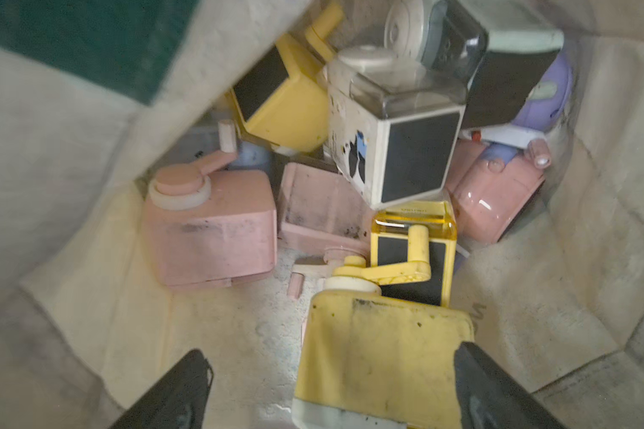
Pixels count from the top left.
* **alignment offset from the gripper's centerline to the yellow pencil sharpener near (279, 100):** left by 0.7 inches, then up by 2.3 inches
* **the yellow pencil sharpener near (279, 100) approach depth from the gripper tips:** 4.4 inches
